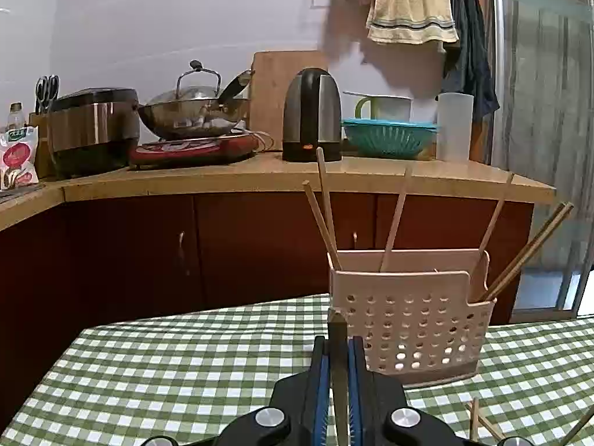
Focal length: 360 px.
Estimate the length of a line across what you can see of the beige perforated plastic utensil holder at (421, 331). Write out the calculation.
True size ≈ 15.4 cm
Opposite edges: (411, 250), (413, 386)
Size in the image = √((413 − 411)² + (386 − 250)²) = 136 px
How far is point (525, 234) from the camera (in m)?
0.736
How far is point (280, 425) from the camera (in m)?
0.071
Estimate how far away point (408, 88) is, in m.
1.123
